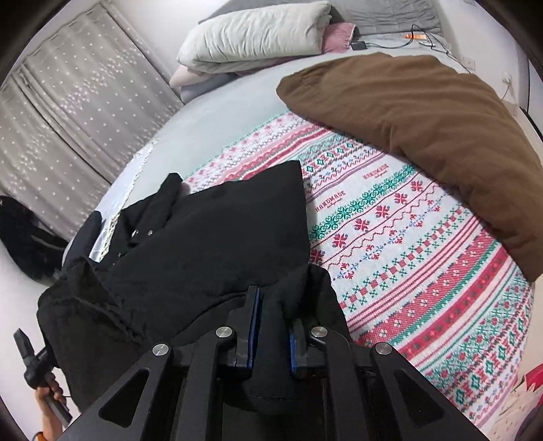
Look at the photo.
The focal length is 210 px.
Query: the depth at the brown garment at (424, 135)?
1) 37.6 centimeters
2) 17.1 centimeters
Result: 2) 17.1 centimeters
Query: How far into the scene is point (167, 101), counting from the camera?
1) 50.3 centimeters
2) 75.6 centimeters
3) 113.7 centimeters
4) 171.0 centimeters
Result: 4) 171.0 centimeters
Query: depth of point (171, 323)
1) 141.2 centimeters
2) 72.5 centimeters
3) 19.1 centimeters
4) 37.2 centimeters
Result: 3) 19.1 centimeters
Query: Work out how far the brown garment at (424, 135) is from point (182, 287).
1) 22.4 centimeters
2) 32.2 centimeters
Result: 2) 32.2 centimeters
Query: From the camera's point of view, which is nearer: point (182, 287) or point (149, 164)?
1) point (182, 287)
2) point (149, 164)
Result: 1) point (182, 287)
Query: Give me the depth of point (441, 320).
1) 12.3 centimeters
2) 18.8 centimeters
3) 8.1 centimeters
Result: 1) 12.3 centimeters
